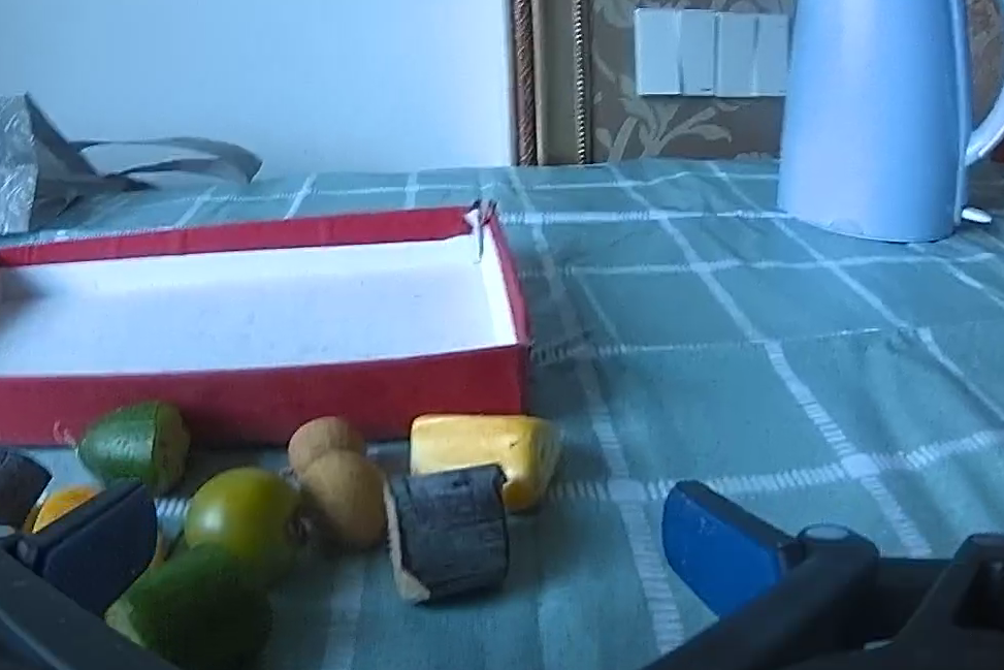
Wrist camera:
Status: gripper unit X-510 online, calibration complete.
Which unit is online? The unit online is X-510.
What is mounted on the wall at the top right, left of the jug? It is a row of white light switches.
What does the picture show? A gripper reaches over a table with a checked green-blue cloth, a red box with a white inside, several pieces of produce and a pale blue kettle.
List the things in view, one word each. Box, kettle, tablecloth, switches, bag, produce, gripper, wall
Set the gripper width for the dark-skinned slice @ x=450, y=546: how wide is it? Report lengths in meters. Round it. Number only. 0.03
